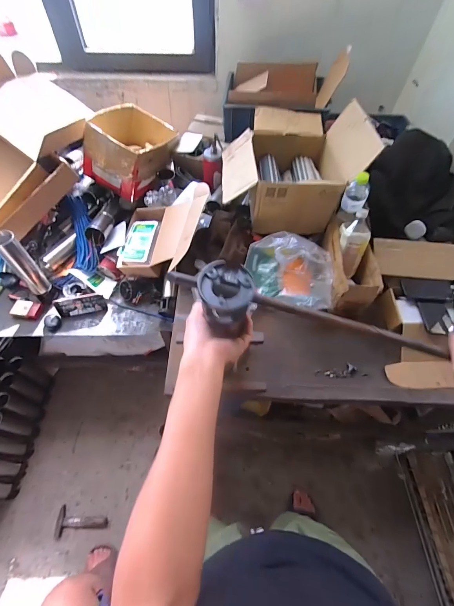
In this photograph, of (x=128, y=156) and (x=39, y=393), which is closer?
(x=128, y=156)

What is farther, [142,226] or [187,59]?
[187,59]

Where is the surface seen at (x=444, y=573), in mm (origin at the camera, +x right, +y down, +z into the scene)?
(785, 973, 1065)

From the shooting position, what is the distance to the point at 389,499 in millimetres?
1318

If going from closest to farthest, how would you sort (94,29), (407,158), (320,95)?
(407,158) → (320,95) → (94,29)

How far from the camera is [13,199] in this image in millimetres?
1058

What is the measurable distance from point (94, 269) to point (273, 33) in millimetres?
1353

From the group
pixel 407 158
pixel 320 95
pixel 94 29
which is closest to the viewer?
pixel 407 158

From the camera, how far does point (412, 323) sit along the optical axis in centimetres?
85.6

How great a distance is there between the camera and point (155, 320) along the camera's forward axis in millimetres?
1062

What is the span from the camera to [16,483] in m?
1.30

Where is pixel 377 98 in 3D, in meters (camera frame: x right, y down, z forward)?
(0.767, -1.041, 1.506)

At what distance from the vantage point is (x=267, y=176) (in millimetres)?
1023

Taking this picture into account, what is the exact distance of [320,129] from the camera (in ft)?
3.47

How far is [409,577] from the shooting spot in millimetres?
1177

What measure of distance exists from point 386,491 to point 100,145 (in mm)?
1860

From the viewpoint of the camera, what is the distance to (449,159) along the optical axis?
3.296 feet

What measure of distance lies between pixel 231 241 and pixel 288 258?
0.660 feet

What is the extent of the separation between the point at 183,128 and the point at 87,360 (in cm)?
130.2

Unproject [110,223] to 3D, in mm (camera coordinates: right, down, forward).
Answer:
(-455, -313, 1157)

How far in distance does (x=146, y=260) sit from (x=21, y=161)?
0.77m

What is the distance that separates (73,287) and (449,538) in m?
1.58
